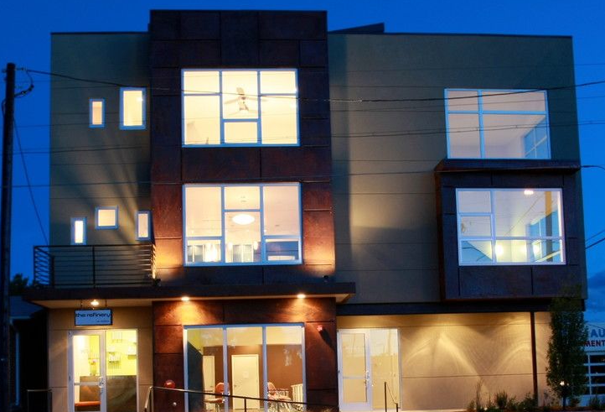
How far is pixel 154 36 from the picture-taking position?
834 inches

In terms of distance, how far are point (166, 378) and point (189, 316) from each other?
1581 mm

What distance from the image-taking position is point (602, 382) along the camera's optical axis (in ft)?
87.5

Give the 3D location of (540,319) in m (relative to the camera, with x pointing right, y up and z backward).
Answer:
(6.48, -3.09, -22.65)

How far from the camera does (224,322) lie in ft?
66.6

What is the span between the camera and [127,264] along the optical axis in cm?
2109

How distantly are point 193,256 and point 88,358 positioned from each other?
384 cm

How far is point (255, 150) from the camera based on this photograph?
21.0 metres

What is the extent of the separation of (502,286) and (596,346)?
734 cm

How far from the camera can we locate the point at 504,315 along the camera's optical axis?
2259 centimetres

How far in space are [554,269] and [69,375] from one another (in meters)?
12.6

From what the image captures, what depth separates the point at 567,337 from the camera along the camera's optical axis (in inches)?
772

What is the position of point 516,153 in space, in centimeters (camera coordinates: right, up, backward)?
(595, 147, -2324)

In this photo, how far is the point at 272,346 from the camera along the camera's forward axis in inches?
803

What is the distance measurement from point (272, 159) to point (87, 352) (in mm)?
6822

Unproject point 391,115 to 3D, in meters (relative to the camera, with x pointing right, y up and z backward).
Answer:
(2.39, 2.42, -22.37)

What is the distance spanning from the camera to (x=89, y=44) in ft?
72.6

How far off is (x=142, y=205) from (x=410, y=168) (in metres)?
7.13
